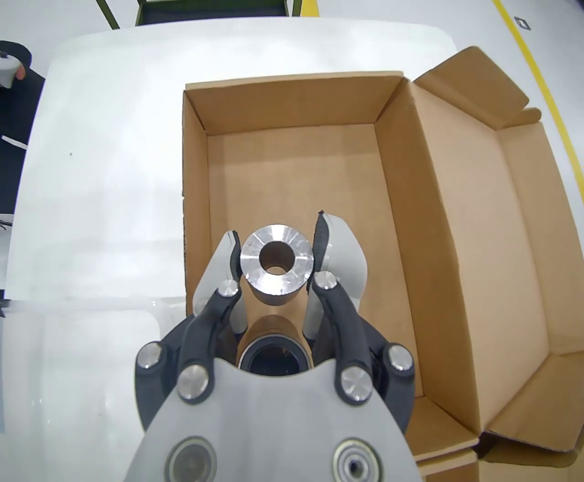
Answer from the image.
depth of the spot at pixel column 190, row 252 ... 174 mm
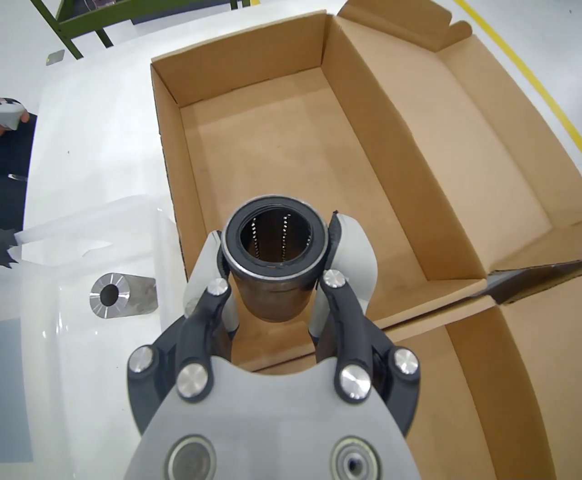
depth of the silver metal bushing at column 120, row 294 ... 175 mm
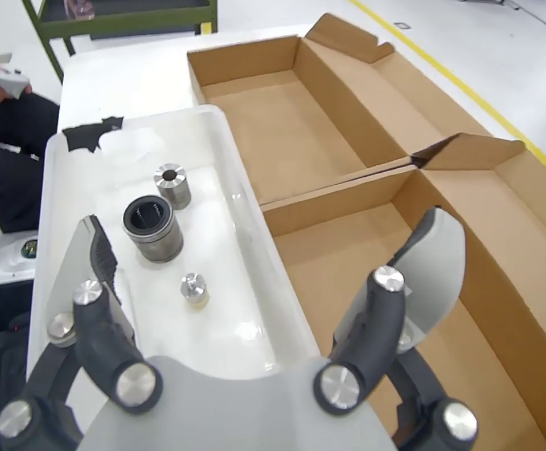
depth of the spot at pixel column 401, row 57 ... 545 mm
